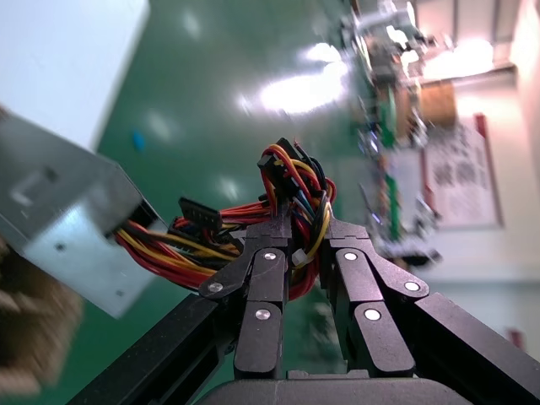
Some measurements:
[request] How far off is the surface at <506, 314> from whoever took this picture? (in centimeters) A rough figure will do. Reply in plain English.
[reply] The z-distance from the camera to the surface at <506, 314> is 418 centimeters.
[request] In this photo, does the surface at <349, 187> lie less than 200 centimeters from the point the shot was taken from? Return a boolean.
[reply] false
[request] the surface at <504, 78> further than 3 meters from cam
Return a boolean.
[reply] true
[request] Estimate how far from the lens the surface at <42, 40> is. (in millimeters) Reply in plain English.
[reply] Seen from the camera, the surface at <42, 40> lies at a depth of 684 millimeters.
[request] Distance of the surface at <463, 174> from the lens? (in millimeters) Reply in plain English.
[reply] In camera coordinates, the surface at <463, 174> has a depth of 4885 millimeters.
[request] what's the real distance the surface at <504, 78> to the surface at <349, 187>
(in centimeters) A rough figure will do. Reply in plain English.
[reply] The Euclidean distance from the surface at <504, 78> to the surface at <349, 187> measures 298 centimeters.
